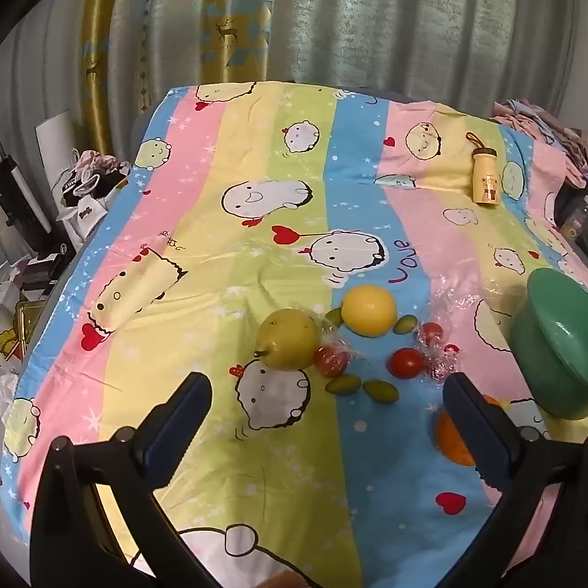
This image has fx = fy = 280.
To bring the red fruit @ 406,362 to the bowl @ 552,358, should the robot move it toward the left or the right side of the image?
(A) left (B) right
B
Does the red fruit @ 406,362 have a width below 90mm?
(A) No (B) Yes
B
